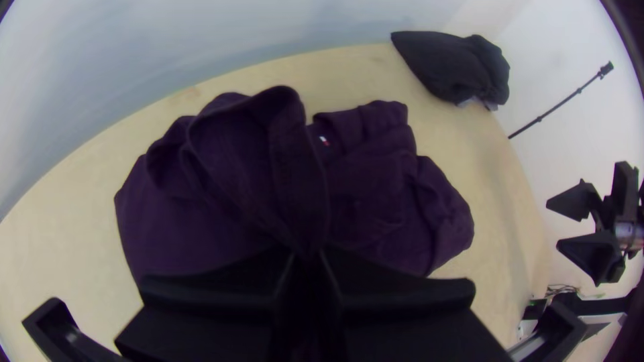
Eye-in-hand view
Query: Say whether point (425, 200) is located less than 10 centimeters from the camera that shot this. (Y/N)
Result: N
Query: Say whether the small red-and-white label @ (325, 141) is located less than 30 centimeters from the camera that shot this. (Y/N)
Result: Y
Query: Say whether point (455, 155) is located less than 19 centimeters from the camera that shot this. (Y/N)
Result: N
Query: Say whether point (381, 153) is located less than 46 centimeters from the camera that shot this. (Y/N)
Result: Y
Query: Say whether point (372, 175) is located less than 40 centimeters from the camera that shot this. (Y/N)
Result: Y
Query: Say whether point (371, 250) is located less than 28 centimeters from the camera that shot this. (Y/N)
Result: Y
